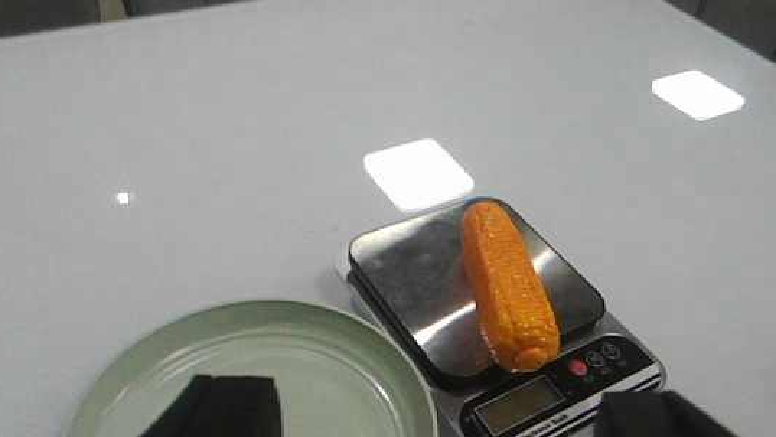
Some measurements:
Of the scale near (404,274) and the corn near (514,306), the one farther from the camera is the scale.
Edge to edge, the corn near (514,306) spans 4 cm.
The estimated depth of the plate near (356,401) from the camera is 43 cm.
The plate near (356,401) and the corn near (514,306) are 11 cm apart.
